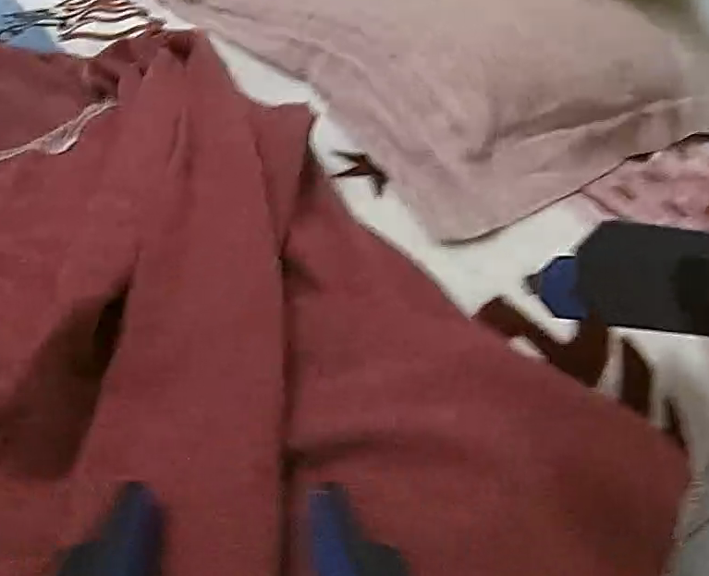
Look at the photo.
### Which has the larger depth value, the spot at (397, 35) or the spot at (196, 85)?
The spot at (397, 35)

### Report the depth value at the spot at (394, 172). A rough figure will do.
29 cm

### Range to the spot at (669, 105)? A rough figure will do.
40 cm

